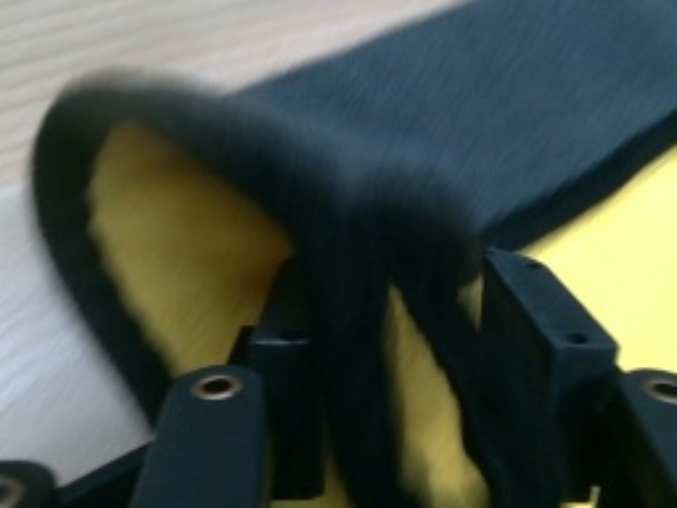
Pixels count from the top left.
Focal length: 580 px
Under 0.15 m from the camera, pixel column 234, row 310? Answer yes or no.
Yes
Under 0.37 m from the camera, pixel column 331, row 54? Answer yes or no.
Yes
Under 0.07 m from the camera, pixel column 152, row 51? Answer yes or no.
No
